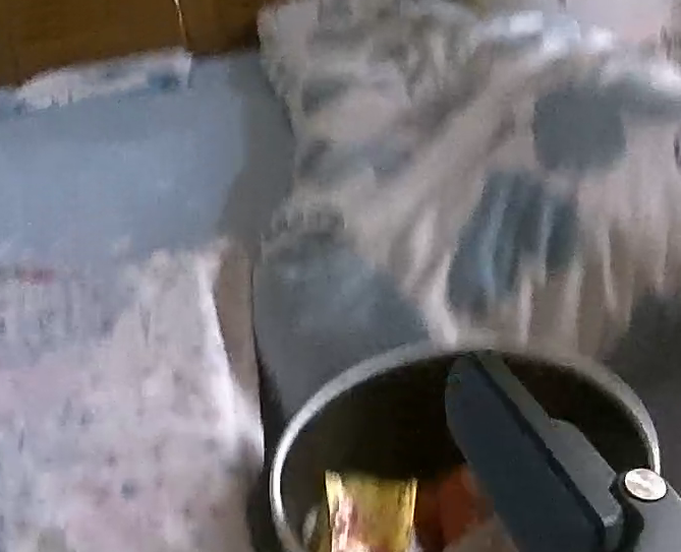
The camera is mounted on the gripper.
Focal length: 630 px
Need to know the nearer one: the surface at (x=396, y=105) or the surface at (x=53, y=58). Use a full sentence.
Looking at the surface at (x=396, y=105) and the surface at (x=53, y=58), what sits nearer the lens is the surface at (x=396, y=105).
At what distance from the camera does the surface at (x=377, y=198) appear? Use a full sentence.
The z-distance from the camera to the surface at (x=377, y=198) is 59.6 centimetres.
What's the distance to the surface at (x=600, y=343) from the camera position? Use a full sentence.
In camera coordinates, the surface at (x=600, y=343) has a depth of 45.5 centimetres.
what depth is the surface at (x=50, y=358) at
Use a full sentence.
By my estimate, the surface at (x=50, y=358) is 45.8 centimetres from the camera.
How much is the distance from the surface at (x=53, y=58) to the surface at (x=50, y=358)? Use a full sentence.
A string stretched from the surface at (x=53, y=58) to the surface at (x=50, y=358) would measure 218.6 centimetres.
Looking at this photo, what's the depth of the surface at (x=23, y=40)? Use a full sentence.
By my estimate, the surface at (x=23, y=40) is 216.6 centimetres from the camera.
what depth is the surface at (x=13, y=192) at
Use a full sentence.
By my estimate, the surface at (x=13, y=192) is 112.8 centimetres from the camera.
